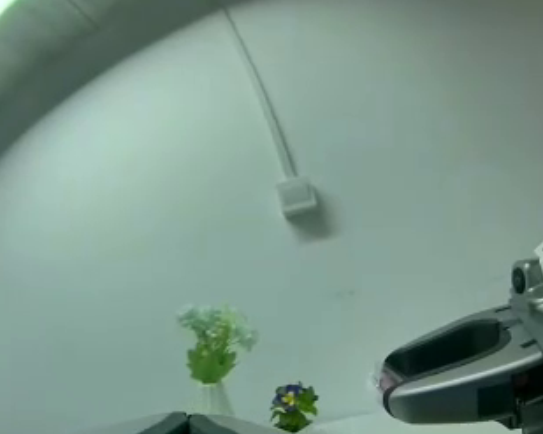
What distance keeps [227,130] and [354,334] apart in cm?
67.4

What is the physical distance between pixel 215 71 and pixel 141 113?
30.1cm

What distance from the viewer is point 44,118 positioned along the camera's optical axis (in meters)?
1.013

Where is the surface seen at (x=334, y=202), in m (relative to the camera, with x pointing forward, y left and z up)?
(0.736, -0.165, 0.038)

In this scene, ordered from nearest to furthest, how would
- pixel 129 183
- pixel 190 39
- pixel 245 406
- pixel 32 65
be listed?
pixel 245 406 < pixel 129 183 < pixel 190 39 < pixel 32 65

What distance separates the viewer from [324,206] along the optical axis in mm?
736

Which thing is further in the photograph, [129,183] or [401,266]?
[129,183]

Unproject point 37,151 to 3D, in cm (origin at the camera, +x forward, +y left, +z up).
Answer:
(96.7, 105.6, 38.1)

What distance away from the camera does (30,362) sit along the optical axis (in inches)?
27.56

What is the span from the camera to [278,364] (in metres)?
0.641

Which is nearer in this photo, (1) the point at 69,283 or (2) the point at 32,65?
(1) the point at 69,283

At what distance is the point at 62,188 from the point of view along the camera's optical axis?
88.2cm

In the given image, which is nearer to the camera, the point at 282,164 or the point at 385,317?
the point at 385,317

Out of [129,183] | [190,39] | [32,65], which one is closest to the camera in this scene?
[129,183]

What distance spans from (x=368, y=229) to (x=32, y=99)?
5.575 feet

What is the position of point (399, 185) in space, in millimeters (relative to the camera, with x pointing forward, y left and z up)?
(730, -337, 90)

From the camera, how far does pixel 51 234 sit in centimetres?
83.4

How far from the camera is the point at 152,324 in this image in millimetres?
701

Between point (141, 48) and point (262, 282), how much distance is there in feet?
3.515

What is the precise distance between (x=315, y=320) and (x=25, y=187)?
1348 mm

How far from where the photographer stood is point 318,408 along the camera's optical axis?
597mm

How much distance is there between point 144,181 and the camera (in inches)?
32.60

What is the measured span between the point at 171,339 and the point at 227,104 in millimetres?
757
